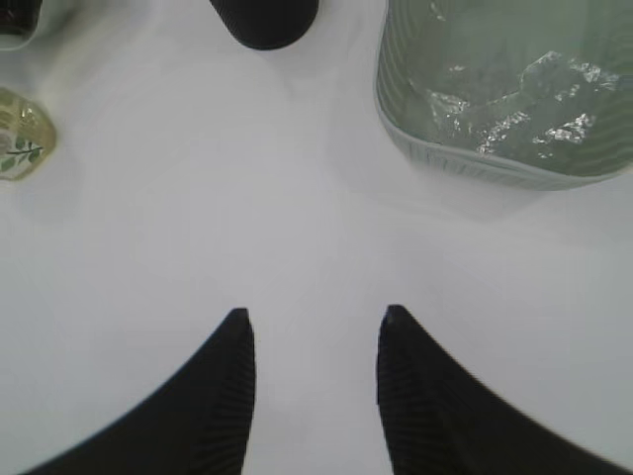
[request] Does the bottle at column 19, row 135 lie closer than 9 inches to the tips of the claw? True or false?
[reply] false
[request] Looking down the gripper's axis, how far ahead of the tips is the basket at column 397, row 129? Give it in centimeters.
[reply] 15.6
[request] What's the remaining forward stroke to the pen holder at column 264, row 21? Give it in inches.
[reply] 10.5
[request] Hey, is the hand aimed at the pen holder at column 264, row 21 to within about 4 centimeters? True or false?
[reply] false
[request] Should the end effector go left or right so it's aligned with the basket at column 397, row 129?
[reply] right
